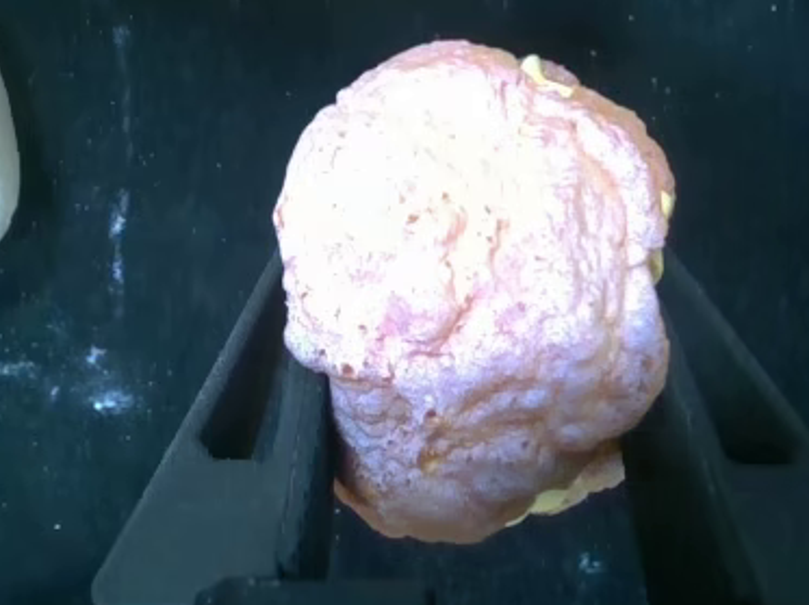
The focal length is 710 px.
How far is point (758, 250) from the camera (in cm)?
13.1
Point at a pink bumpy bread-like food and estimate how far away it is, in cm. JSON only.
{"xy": [471, 213], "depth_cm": 9.3}
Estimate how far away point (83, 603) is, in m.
0.15
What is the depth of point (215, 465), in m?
0.09
